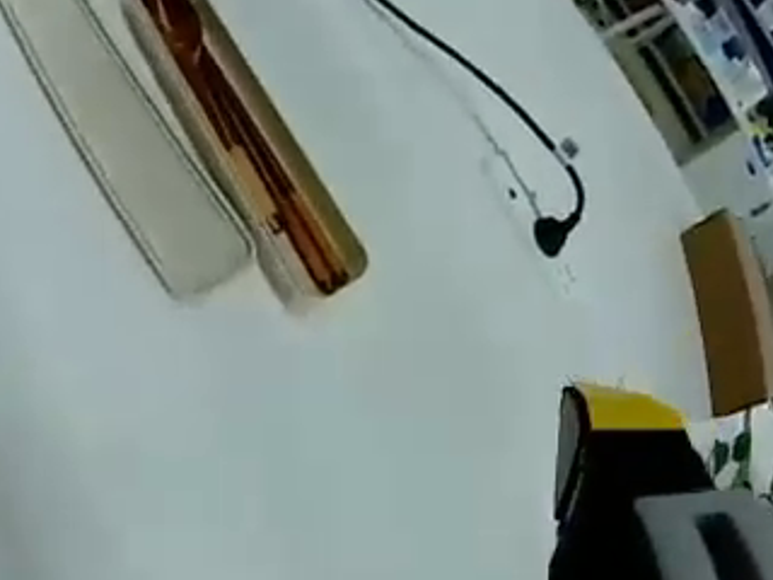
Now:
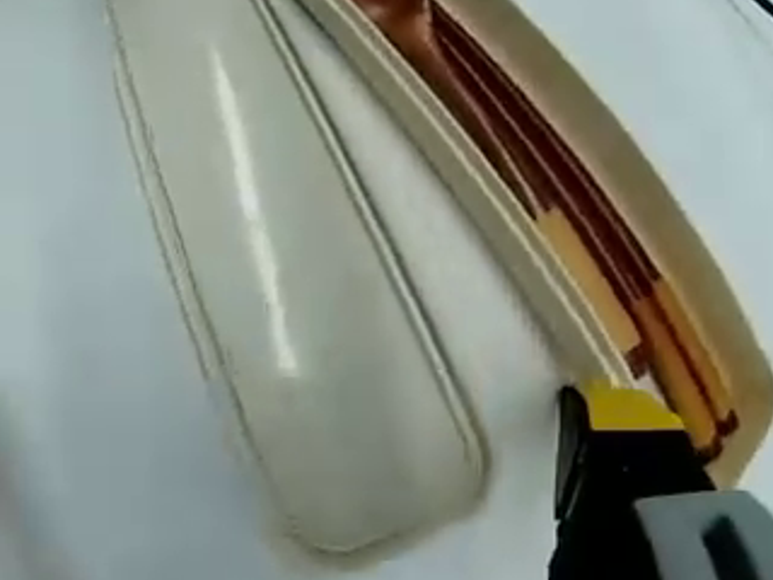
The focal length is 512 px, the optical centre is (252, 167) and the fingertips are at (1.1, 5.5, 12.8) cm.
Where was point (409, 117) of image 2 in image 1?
[178, 102]
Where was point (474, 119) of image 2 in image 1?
[209, 104]
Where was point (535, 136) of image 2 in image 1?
[235, 109]
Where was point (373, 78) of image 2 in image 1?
[166, 83]
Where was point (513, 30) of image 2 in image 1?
[236, 58]
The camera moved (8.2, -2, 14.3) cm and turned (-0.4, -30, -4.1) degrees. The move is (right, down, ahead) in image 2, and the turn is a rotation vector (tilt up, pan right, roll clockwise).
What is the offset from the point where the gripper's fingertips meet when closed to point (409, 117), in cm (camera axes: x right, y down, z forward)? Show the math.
Same point in image 1: (178, 102)
Lens distortion: too large to triangulate
Depth ≈ 14.0 cm
Right of the camera = (x − centre x) × depth ÷ focal length = (409 − 252) × 14.0 ÷ 512 = 4.3 cm
Down from the camera = (y − centre y) × depth ÷ focal length = (117 − 167) × 14.0 ÷ 512 = -1.4 cm
From the fingertips = (right, down, depth) − fingertips = (4.3, -1.4, 14.0) − (1.1, 5.5, 12.8) = (3.2, -6.9, 1.2) cm
Would the fingertips close on that exact spot? no
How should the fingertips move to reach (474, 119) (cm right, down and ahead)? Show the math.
Same point in image 1: (209, 104)
Lens distortion: too large to triangulate
Depth ≈ 13.7 cm
Right of the camera ≈ 6.4 cm
Down from the camera ≈ -1.4 cm
From the fingertips = (right, down, depth) − fingertips = (6.4, -1.4, 13.7) − (1.1, 5.5, 12.8) = (5.3, -6.9, 0.9) cm
Would the fingertips close on that exact spot? no
